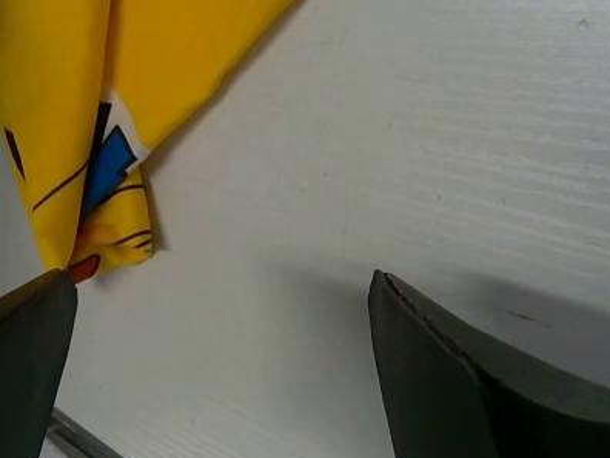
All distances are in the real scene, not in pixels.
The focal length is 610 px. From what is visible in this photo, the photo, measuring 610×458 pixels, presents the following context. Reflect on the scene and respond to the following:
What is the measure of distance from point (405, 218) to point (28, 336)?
121 mm

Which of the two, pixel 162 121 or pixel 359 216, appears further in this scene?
pixel 162 121

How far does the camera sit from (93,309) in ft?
1.03

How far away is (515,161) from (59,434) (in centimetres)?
32.3

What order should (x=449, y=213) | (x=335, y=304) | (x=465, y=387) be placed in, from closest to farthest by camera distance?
(x=465, y=387), (x=449, y=213), (x=335, y=304)

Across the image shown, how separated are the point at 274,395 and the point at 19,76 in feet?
0.58

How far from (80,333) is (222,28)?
0.646 ft

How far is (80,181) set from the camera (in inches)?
9.88

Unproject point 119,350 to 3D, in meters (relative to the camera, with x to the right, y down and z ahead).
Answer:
(-0.097, 0.063, 0.308)

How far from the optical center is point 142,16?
238 millimetres

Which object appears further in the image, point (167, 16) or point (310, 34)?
point (167, 16)

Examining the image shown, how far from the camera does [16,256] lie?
35.2 cm

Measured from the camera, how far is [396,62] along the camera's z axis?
18.5cm

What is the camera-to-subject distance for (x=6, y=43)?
0.26 m

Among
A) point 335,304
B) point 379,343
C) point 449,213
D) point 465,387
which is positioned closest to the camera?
point 465,387

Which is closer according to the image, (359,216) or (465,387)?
(465,387)

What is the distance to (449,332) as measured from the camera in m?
0.11

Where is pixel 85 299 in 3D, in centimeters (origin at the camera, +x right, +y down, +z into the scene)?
(-11.9, 3.8, 31.7)

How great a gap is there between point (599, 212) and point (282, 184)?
0.339ft

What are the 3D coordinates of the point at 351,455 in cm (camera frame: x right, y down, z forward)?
(1.7, 8.5, 23.1)

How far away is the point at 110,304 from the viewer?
0.30 m

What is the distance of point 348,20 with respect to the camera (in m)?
0.19

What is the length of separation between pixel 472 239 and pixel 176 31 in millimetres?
135
